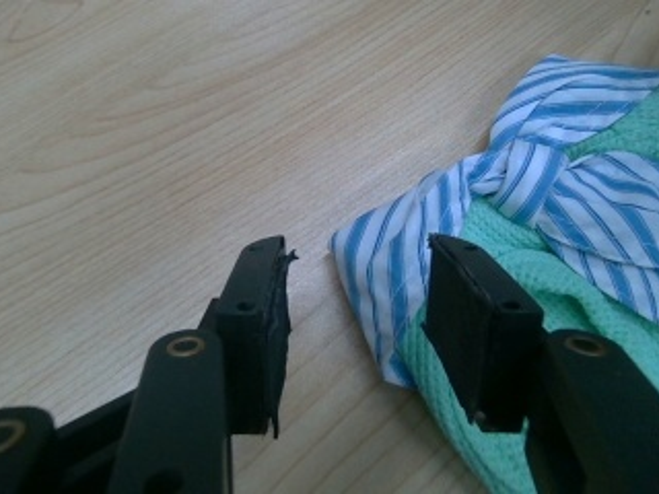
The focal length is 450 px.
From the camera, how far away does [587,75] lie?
0.153 meters

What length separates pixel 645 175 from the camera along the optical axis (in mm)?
142

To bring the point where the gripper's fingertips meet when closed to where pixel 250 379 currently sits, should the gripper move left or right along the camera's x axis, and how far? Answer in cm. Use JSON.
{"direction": "left", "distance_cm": 1.9}

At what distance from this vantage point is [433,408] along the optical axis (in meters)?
0.113

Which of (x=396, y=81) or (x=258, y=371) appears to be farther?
(x=396, y=81)

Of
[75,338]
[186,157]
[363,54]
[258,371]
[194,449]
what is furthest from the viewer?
[363,54]

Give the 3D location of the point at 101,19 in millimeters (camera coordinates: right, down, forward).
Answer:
(-88, -88, 169)

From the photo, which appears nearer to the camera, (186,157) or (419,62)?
(186,157)

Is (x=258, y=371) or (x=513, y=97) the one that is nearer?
(x=258, y=371)

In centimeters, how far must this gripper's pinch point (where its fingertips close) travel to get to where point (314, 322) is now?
3.4

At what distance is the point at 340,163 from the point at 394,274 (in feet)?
0.204

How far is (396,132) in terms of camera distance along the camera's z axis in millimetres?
165

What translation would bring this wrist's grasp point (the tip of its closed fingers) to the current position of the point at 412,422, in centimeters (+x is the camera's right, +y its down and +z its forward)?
(2.0, 4.5, 2.1)

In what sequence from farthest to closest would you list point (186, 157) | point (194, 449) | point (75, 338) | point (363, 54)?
point (363, 54) > point (186, 157) > point (75, 338) > point (194, 449)

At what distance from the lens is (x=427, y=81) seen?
0.569 ft

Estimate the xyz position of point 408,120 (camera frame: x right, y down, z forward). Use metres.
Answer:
(0.029, -0.047, 0.167)

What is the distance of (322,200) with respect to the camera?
154 mm

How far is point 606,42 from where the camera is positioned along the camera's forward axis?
18.8 centimetres

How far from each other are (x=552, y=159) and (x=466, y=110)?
4.4cm

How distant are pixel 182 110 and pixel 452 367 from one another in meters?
0.129

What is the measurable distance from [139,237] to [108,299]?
2.2 cm

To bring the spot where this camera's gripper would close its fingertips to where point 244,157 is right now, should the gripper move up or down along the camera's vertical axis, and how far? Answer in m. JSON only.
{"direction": "up", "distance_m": 0.039}

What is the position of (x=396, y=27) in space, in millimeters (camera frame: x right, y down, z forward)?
(27, -88, 180)

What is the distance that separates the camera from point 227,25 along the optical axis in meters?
0.173

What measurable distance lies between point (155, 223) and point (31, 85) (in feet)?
0.238

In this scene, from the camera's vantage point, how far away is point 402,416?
0.135m

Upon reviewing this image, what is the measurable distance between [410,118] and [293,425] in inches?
4.51
